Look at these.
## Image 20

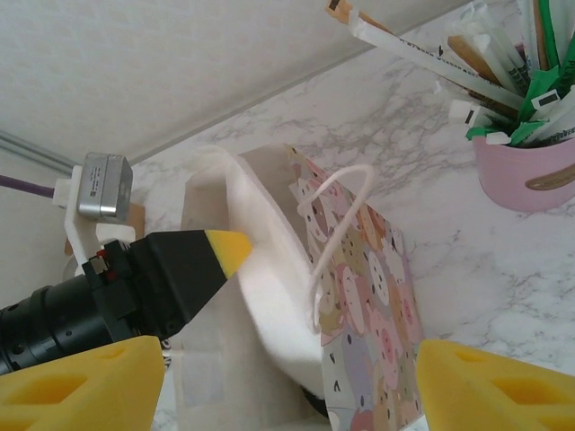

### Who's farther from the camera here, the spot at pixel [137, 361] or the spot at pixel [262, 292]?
The spot at pixel [262, 292].

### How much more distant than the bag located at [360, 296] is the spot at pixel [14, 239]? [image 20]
Approximately 55 cm.

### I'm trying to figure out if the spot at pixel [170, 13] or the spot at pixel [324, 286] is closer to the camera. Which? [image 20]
The spot at pixel [324, 286].

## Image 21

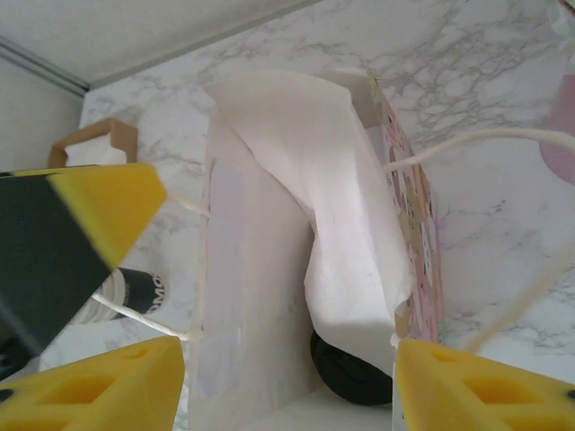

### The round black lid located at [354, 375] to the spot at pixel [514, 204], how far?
Approximately 25 cm.

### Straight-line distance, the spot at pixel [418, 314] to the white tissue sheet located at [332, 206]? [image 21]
Approximately 8 cm.

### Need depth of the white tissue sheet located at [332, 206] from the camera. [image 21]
Approximately 22 cm.

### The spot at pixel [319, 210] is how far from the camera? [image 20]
Approximately 24 cm.

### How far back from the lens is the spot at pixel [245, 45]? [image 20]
Approximately 60 cm.

